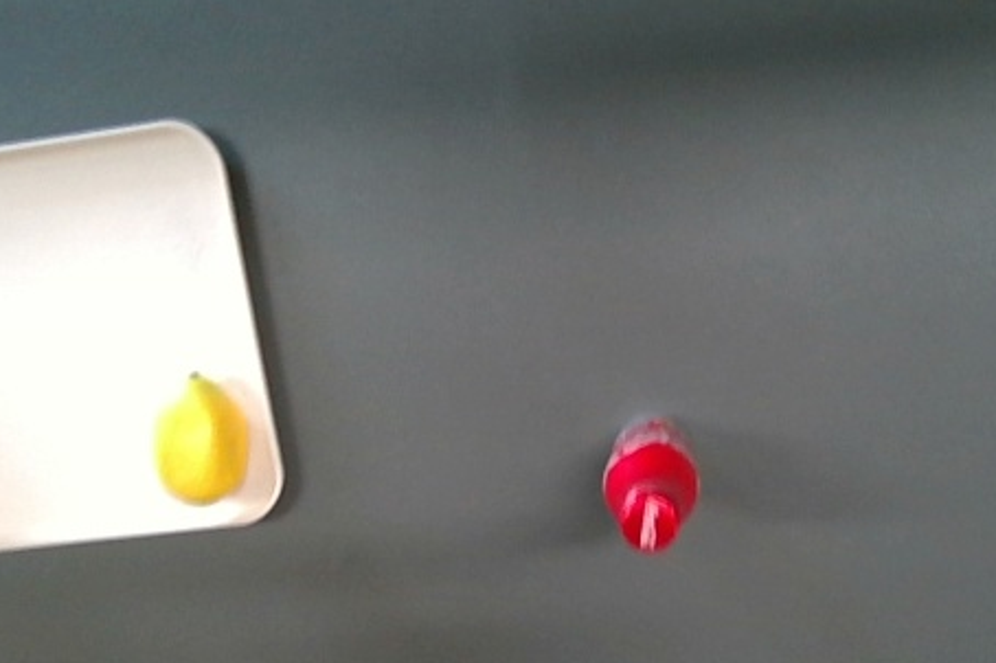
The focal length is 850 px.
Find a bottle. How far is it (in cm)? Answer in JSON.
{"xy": [652, 475], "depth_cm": 42.6}
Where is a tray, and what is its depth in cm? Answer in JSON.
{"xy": [73, 275], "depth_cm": 56.8}
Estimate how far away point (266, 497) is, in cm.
58.1
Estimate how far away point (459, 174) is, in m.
0.539
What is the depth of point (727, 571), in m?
0.571
